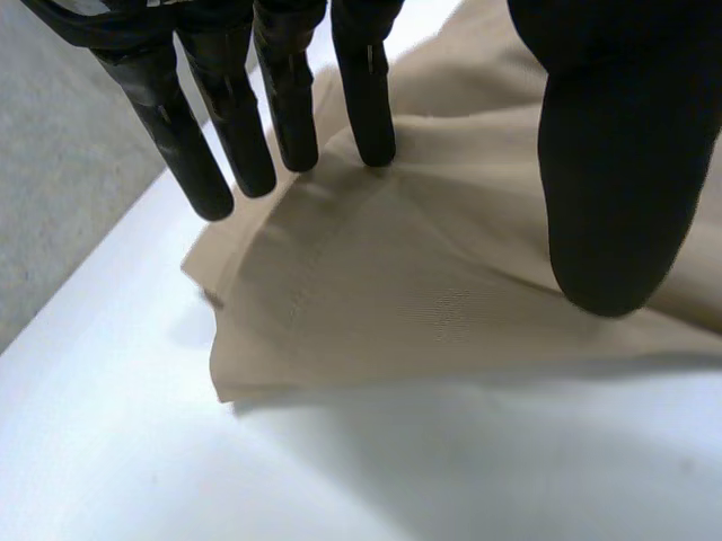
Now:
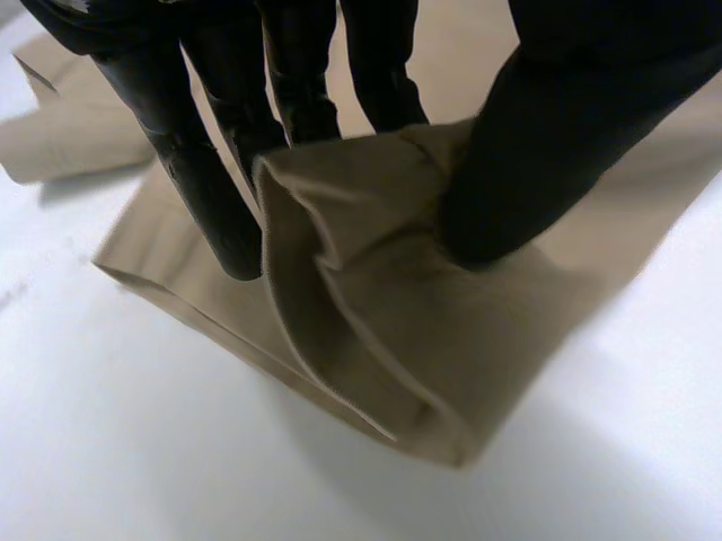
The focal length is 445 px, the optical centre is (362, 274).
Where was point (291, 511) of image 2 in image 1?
out of view
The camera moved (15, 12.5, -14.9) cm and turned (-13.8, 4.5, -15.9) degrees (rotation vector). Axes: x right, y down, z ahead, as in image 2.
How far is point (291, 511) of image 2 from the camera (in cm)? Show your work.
Same point in image 1: out of view, so can't triangulate
Estimated depth ≈ 20.5 cm
